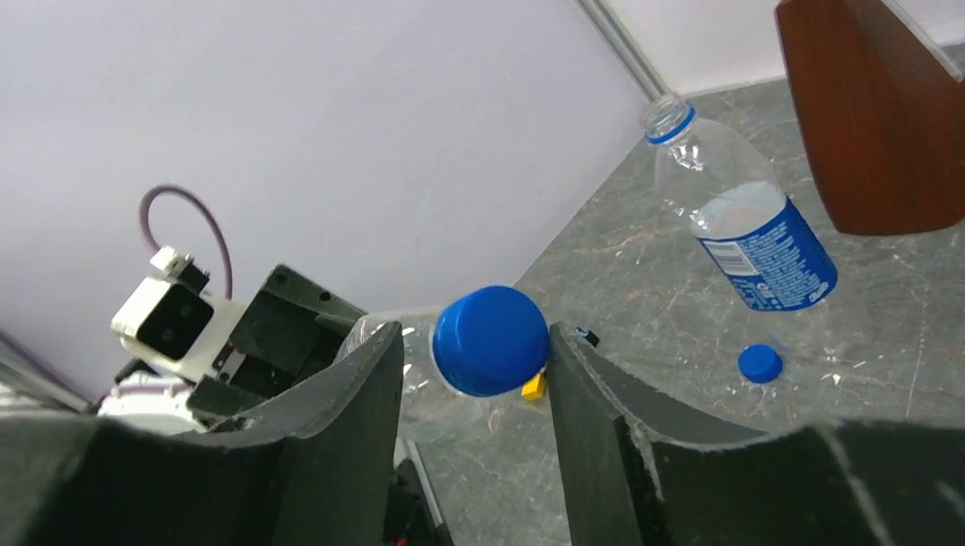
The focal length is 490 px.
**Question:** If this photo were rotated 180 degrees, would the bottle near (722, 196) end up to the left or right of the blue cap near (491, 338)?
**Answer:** left

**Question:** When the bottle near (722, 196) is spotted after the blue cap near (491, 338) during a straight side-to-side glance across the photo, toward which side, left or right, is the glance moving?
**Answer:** right

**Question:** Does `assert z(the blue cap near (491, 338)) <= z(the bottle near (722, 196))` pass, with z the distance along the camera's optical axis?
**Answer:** yes

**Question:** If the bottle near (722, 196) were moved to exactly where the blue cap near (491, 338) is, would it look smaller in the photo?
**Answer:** no

